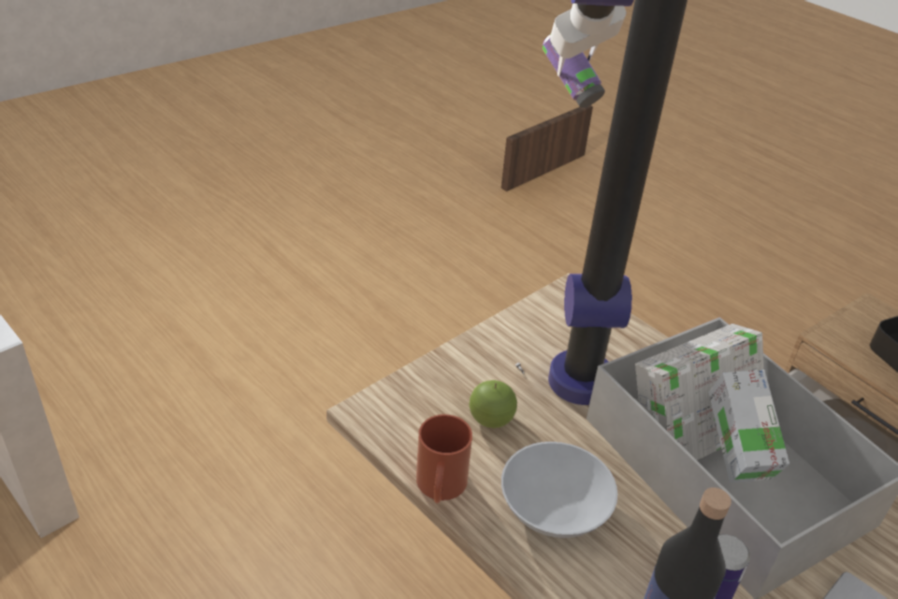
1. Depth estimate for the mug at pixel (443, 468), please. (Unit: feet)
4.1 ft
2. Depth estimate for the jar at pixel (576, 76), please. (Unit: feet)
5.4 ft
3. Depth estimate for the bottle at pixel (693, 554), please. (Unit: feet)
3.3 ft
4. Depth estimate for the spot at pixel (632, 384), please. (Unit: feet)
4.8 ft
